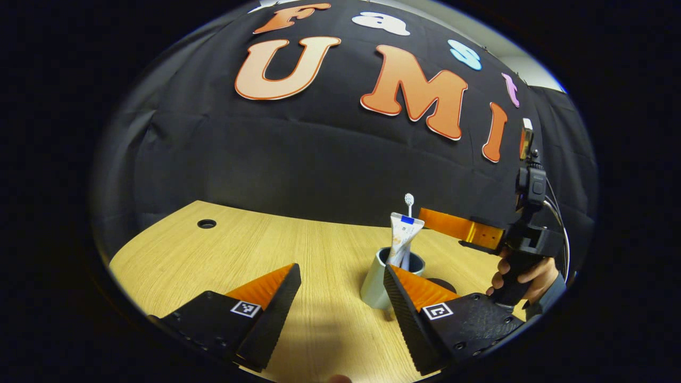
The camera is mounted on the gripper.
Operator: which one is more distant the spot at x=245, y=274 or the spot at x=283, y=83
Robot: the spot at x=283, y=83
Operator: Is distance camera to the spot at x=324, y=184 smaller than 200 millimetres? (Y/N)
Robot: N
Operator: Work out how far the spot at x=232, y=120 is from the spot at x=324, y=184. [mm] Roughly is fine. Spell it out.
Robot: three hundred sixty-seven millimetres
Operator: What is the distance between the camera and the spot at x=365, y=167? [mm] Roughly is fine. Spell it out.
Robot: four hundred ninety-four millimetres
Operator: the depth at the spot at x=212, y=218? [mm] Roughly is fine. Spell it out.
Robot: three hundred ninety millimetres
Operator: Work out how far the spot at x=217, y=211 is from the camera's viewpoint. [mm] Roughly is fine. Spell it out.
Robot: four hundred thirty-four millimetres
